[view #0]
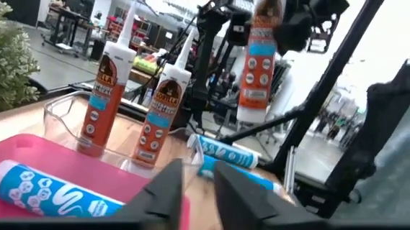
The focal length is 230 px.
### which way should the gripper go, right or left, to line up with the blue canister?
left

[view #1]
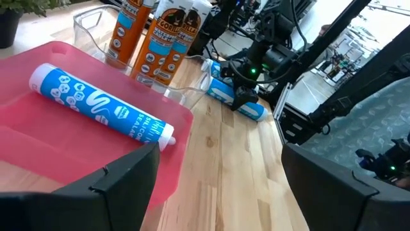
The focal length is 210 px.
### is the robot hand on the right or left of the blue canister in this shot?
right

